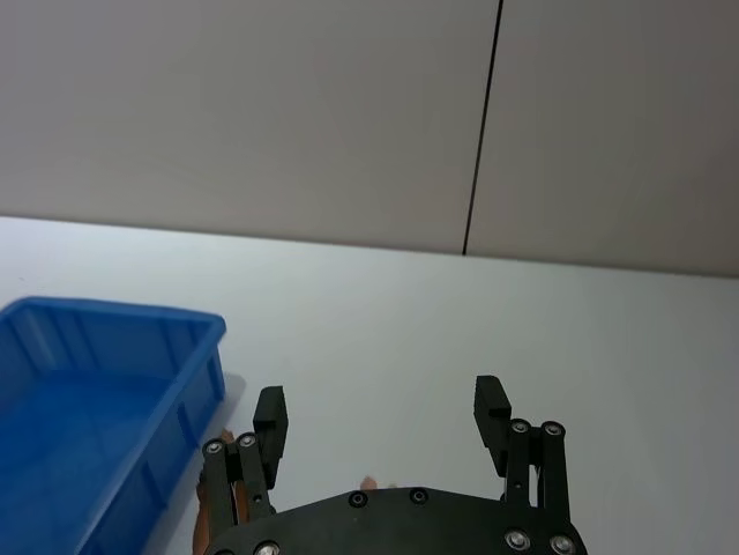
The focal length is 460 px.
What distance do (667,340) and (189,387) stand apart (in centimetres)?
44.4

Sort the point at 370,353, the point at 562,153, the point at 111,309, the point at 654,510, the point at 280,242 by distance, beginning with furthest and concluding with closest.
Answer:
1. the point at 280,242
2. the point at 562,153
3. the point at 370,353
4. the point at 111,309
5. the point at 654,510

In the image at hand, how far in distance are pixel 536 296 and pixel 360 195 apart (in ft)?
0.78

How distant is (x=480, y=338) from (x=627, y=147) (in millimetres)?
265

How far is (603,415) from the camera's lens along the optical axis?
1.217ft

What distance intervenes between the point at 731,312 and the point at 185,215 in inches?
26.02

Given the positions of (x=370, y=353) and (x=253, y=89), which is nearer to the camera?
(x=370, y=353)

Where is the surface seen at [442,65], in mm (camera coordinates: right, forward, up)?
(78, 468, 220)

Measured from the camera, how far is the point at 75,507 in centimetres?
29.3

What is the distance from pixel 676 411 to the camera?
37.6 cm

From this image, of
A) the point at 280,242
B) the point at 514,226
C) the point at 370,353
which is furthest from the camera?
the point at 280,242

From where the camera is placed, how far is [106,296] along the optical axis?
1.605ft

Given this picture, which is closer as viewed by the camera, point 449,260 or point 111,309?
point 111,309

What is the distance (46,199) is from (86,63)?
21.0cm

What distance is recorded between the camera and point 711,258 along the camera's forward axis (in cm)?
54.3

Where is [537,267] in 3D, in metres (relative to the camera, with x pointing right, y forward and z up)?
(0.207, 0.552, 0.013)

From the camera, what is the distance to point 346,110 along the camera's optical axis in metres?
0.51

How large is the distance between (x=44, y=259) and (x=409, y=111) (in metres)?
0.47

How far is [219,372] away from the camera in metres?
0.36

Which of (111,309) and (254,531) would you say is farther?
(111,309)

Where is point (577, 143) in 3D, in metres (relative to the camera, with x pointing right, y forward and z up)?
(0.229, 0.492, 0.146)

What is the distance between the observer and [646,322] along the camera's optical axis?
0.47m

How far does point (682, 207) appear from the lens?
0.51 metres
